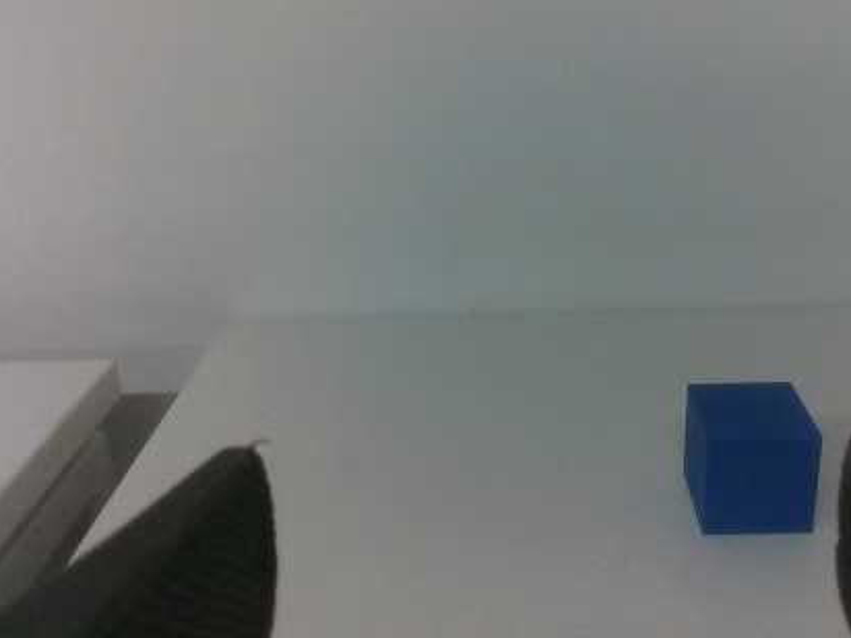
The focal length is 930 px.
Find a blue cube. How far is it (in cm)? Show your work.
Pixel: (752, 432)
Edges: (752, 385), (752, 531)
Apparent size = 531 - 385 = 146 px
Physical size ~ 6.8 cm
Depth = focal length * physical size / apparent size = 930 * 6.8 / 146 = 43.3 cm
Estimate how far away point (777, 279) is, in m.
0.649
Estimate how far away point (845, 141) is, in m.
0.613
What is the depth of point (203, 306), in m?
0.658
